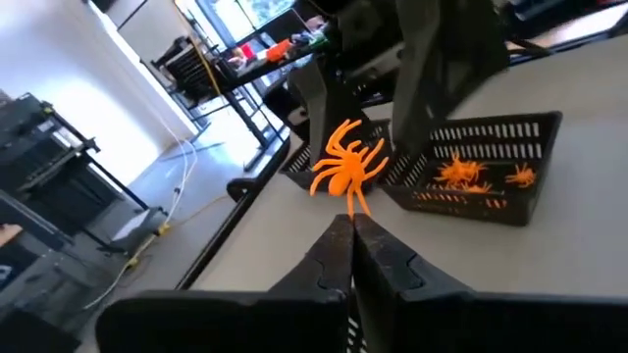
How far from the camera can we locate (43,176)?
270.9 cm

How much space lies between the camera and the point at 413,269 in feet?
0.23

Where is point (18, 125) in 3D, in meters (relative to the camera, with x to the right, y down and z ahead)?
(-2.594, -0.473, 2.735)

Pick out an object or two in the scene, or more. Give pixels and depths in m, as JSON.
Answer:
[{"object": "orange spider", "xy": [345, 169], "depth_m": 0.143}]

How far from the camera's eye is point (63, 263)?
2.70 meters

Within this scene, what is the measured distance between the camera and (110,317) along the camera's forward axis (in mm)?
36

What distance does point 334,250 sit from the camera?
79mm

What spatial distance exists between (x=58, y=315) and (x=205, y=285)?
2.89m

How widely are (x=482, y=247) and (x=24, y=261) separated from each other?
11.006ft

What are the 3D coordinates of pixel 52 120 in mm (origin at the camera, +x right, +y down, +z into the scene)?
(-2444, -549, 2909)

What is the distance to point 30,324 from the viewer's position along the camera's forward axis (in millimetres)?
2302

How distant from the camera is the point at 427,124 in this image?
0.12 m

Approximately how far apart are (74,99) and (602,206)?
4460mm

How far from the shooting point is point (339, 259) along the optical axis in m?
0.07

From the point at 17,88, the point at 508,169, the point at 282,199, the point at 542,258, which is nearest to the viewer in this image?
the point at 542,258

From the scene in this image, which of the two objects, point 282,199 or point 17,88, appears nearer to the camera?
point 282,199

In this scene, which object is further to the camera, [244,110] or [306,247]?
[244,110]

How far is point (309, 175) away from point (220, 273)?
0.20 metres
